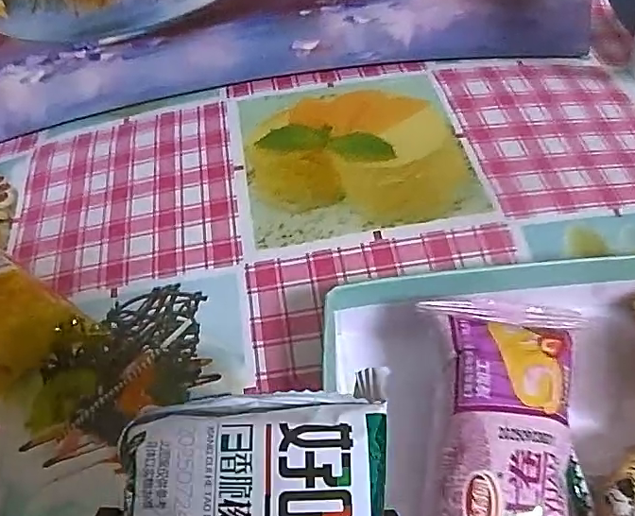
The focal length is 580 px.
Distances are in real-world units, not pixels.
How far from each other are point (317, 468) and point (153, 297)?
0.170m

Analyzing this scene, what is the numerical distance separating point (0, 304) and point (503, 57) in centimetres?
31.7

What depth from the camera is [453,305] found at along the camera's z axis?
19.8cm

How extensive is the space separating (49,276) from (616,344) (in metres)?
0.266

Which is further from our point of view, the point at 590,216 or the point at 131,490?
the point at 590,216

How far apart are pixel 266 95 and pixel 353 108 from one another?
5.2cm

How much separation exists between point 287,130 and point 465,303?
15.6 cm

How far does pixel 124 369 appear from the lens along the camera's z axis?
23.4cm

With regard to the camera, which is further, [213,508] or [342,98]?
[342,98]

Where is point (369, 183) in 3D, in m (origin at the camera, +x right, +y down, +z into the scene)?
(0.026, -0.037, 0.284)

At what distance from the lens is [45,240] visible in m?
0.282

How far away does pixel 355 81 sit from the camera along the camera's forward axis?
335 millimetres

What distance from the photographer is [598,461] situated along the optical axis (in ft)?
0.633

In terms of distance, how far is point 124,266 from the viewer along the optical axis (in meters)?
0.266

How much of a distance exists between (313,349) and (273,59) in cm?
18.7

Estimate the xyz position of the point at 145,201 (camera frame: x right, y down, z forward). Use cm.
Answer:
(-8.7, -3.1, 29.0)

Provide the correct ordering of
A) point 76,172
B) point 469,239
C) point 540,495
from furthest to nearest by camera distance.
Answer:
point 76,172
point 469,239
point 540,495

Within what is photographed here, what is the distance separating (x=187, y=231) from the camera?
0.905ft

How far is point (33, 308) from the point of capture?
0.218 m

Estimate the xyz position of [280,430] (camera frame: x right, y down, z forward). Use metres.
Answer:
(-0.007, 0.033, 0.108)

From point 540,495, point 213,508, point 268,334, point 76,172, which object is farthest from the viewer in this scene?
point 76,172

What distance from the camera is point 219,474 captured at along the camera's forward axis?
4.06 inches

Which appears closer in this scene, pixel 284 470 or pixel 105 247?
pixel 284 470
